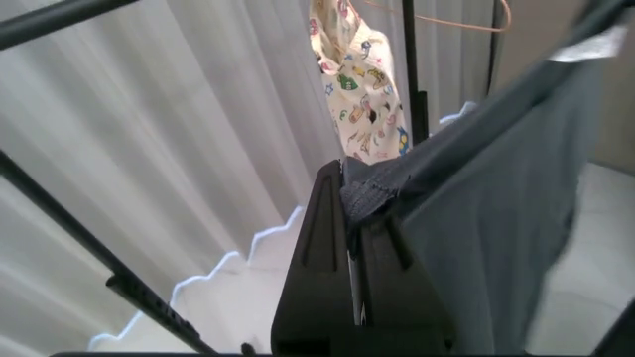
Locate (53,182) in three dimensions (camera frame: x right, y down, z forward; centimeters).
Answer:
(-83.4, 0.8, 101.1)

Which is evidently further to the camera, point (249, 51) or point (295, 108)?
point (295, 108)

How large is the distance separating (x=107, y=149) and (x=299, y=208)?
32.97 inches

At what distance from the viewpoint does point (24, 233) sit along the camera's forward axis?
1030mm

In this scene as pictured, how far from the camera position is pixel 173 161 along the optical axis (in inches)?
45.98

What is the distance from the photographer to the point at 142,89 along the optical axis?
3.326ft

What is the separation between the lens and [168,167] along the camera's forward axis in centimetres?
117.1

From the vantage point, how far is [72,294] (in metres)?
1.193

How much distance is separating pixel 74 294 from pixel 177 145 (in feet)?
2.265

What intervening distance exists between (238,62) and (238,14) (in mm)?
153

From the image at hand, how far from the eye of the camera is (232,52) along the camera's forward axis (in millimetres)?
1090

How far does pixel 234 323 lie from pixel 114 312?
0.517 metres

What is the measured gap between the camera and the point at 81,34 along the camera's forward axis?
2.856ft

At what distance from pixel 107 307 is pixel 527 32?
2085mm

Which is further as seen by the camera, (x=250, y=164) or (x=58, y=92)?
(x=250, y=164)

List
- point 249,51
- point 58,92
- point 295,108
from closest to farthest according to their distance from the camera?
point 58,92
point 249,51
point 295,108

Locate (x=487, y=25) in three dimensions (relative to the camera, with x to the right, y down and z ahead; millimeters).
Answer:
(834, -752, 1539)

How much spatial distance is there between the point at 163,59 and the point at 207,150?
350mm

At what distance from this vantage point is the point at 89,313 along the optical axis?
126.0 centimetres

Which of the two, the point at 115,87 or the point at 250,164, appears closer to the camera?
the point at 115,87

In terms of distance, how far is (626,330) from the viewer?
1.728ft

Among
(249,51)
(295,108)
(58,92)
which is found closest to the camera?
(58,92)

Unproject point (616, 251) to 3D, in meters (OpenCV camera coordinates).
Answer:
(1.018, 0.239, 1.075)
